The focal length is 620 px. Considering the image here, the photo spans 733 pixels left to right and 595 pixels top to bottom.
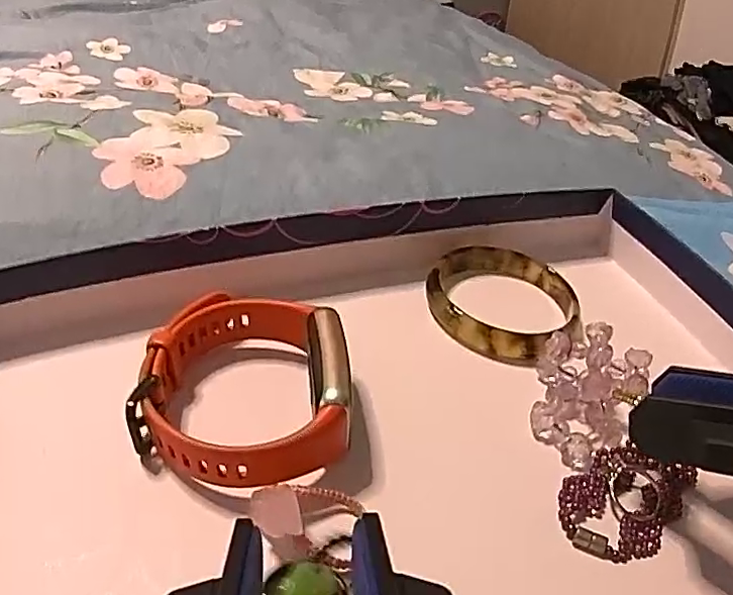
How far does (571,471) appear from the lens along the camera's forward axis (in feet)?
0.59

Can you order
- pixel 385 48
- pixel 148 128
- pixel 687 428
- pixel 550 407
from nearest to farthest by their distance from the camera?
pixel 687 428, pixel 550 407, pixel 148 128, pixel 385 48

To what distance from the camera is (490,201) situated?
260 millimetres

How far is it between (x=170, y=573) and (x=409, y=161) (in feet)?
1.39

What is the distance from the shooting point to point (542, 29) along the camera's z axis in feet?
7.61

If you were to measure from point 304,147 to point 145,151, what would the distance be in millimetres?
130

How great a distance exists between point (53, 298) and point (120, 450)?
0.06 metres

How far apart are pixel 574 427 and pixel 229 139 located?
1.271ft

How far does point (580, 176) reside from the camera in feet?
1.91

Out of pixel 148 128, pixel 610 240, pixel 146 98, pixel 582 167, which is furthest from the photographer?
pixel 582 167

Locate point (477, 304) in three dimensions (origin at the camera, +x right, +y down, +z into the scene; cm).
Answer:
(4.4, 0.2, 24.5)

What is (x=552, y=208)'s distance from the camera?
0.27 m

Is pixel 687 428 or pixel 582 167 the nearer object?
pixel 687 428

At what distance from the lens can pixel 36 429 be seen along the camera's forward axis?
0.17 meters

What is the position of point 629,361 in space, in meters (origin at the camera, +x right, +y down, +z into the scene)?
(0.090, 0.019, 0.199)

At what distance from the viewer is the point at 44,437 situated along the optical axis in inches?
6.55

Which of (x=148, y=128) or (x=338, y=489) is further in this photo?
(x=148, y=128)

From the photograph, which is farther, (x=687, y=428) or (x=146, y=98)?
(x=146, y=98)

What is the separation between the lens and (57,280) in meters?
0.20

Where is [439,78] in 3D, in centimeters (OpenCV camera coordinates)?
(10.6, -30.9, 83.7)

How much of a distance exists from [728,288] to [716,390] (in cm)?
9.8

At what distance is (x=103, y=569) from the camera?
13.6cm

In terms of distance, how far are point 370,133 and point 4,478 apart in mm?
482
